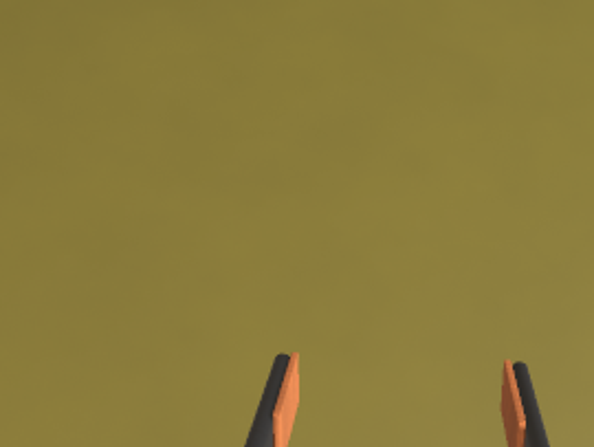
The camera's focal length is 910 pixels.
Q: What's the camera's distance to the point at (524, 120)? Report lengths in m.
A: 0.433 meters
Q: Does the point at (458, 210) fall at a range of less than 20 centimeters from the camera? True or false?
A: False
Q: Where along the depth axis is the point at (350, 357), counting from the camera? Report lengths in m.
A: 0.352 meters
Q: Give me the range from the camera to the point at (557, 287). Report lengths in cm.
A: 37.8 centimeters
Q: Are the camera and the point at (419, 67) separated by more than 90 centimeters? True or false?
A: False
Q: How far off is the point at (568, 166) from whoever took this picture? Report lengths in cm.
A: 41.8 centimeters
